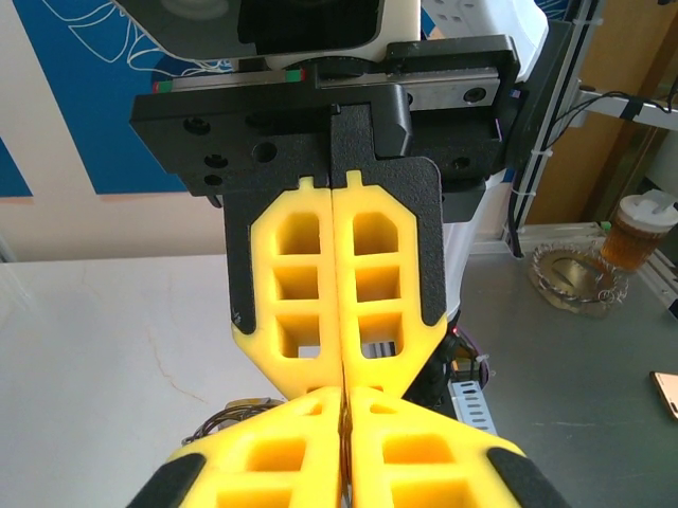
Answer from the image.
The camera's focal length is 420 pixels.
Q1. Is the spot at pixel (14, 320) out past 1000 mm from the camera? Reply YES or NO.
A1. NO

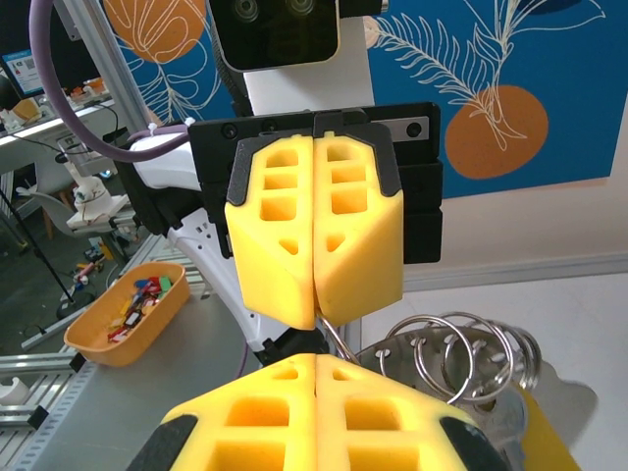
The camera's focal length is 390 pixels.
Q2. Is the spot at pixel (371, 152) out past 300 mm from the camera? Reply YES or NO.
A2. NO

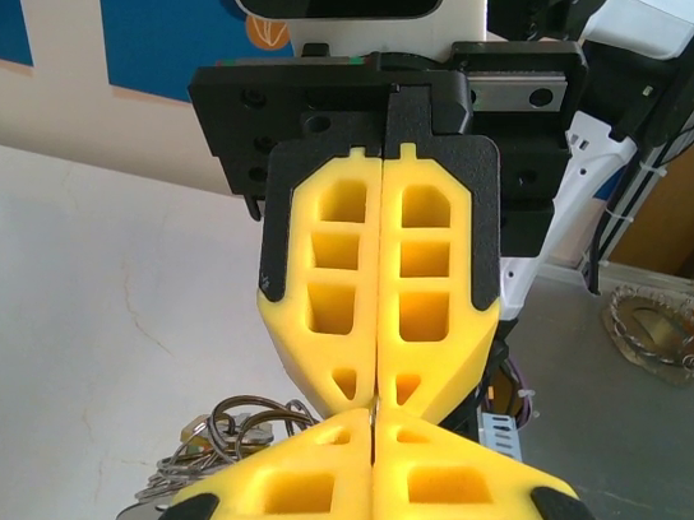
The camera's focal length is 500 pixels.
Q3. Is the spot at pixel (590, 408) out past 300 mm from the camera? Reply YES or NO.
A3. YES

